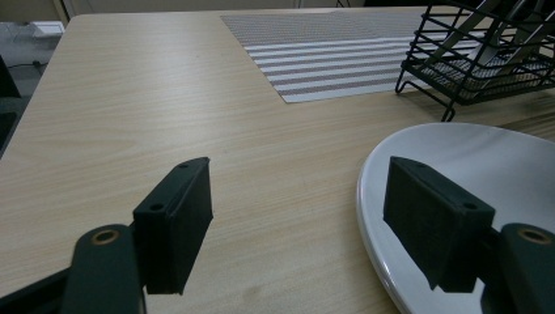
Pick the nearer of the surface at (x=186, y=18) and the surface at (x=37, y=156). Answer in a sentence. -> Of the surface at (x=186, y=18) and the surface at (x=37, y=156), the shallower in depth is the surface at (x=37, y=156).
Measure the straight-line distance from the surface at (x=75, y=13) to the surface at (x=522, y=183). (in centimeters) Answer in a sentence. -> The direct distance between the surface at (x=75, y=13) and the surface at (x=522, y=183) works out to 172.7 cm.
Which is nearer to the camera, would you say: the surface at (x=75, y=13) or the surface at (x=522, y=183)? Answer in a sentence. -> Between the surface at (x=522, y=183) and the surface at (x=75, y=13), the nearer to the camera turns out to be the surface at (x=522, y=183).
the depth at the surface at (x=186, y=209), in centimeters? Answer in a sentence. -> The surface at (x=186, y=209) appears at a camera distance of 7.5 cm.
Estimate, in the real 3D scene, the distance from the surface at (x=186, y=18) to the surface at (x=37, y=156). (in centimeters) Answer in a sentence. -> As the crow flies, the surface at (x=186, y=18) to the surface at (x=37, y=156) is 34.1 cm.
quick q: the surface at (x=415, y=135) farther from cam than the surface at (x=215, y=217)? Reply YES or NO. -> YES
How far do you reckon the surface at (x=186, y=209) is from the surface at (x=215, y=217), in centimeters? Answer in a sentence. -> The segment joining the surface at (x=186, y=209) and the surface at (x=215, y=217) has a length of 9.7 cm.
